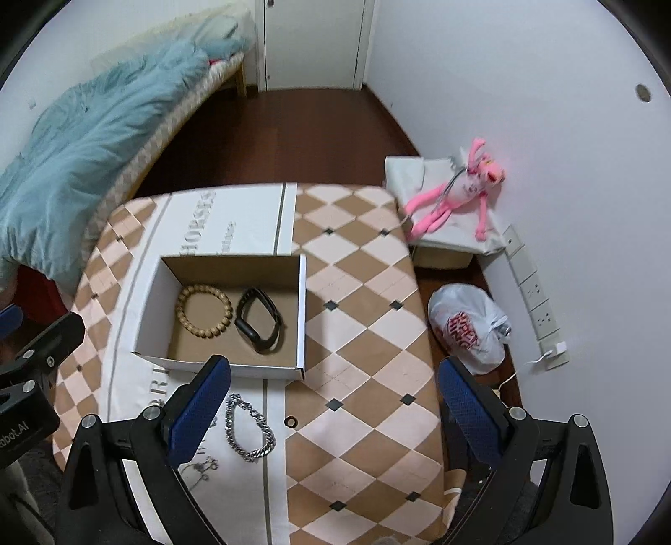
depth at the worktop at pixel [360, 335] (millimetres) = 304
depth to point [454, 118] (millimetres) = 815
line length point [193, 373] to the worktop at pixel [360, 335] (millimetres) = 207
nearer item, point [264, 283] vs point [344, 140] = point [264, 283]
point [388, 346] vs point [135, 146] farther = point [135, 146]
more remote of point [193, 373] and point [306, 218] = point [306, 218]
